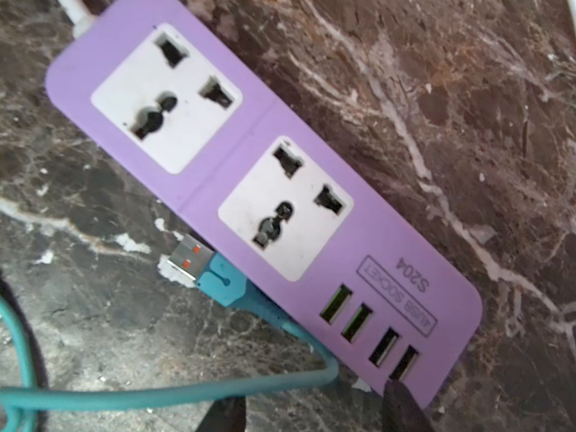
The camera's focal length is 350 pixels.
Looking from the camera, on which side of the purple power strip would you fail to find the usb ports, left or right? Left
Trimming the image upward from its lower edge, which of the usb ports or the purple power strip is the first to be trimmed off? The usb ports
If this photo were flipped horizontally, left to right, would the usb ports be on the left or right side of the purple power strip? Left
